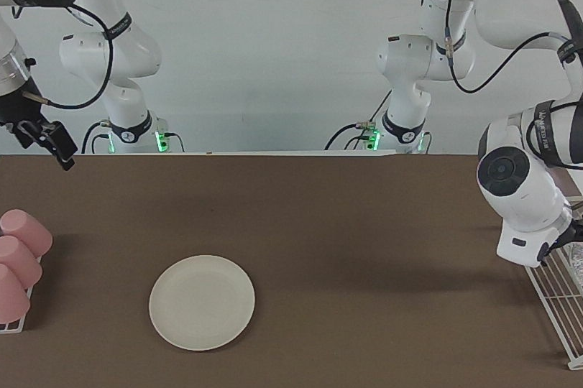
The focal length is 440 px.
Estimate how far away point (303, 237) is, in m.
1.084
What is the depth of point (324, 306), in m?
0.976
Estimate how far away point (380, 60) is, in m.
1.141
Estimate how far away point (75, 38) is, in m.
1.081
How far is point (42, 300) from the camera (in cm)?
96.9
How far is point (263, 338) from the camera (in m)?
0.929
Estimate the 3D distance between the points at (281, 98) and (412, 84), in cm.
77.4
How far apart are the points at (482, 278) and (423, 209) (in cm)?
22.5
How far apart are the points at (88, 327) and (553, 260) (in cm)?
106.9
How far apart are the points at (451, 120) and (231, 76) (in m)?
0.999
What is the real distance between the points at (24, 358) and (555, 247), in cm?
99.5
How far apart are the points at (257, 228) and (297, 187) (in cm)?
17.6
